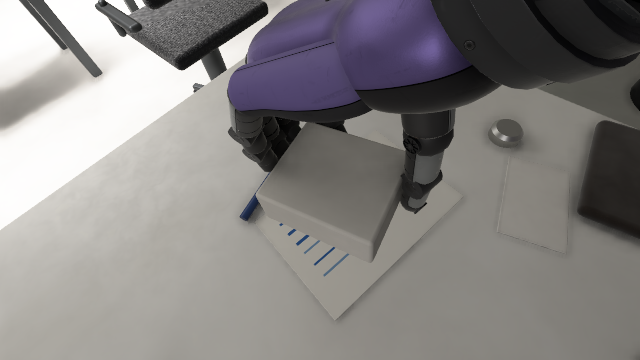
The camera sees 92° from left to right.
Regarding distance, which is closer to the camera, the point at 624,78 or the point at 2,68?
the point at 624,78

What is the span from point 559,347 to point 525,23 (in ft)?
1.625

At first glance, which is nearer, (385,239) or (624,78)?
(385,239)

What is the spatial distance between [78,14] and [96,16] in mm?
174

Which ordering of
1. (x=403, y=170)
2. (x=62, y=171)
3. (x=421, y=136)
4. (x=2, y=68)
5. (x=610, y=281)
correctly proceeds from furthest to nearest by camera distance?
(x=2, y=68), (x=62, y=171), (x=610, y=281), (x=403, y=170), (x=421, y=136)

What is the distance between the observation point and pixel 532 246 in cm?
48.7

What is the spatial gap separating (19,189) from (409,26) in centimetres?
211.7

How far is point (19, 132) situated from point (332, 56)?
238.6 cm

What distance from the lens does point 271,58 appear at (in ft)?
0.593

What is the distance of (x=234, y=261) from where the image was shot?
1.680 ft

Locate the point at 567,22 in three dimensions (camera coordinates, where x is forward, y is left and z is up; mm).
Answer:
(85, -68, 43)

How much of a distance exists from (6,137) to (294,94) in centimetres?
239.1

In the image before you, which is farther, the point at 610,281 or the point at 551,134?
the point at 551,134

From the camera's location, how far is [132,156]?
64.8cm

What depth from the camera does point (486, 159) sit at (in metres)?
0.577

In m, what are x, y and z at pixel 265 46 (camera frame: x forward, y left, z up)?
(0.199, 0.035, 0.085)

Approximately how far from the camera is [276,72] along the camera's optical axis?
0.170m

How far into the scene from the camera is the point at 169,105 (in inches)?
70.97

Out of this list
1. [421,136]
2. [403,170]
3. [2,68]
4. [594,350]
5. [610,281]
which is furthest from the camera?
[2,68]

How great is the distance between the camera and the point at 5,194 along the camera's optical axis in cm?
155.6

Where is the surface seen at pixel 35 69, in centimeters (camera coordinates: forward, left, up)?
(209.1, 190.3, 73.9)

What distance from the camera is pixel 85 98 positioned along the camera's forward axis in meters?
1.894
